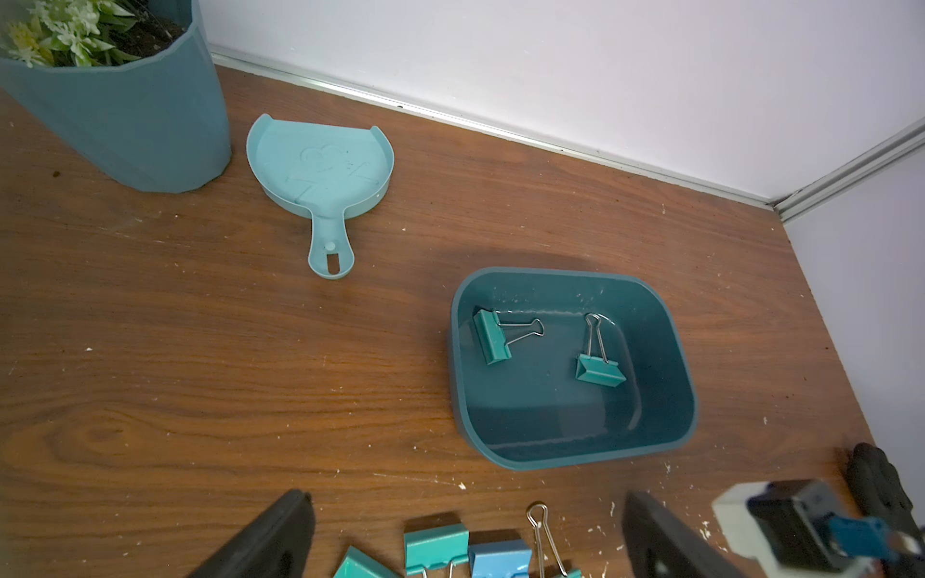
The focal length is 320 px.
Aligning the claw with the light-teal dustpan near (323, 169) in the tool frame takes 6.0 inches to the left and 2.2 inches up.
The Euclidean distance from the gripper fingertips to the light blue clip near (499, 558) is 9.0 inches.
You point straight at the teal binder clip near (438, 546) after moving 0.8 inches to the left and 7.5 inches down.
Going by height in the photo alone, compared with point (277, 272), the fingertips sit lower.
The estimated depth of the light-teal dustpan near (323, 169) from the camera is 13.9 inches.
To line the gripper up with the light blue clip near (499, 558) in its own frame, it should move 1.2 inches to the right and 8.2 inches down.
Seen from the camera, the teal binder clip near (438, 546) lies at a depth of 10.3 inches.
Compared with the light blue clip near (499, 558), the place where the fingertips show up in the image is higher.
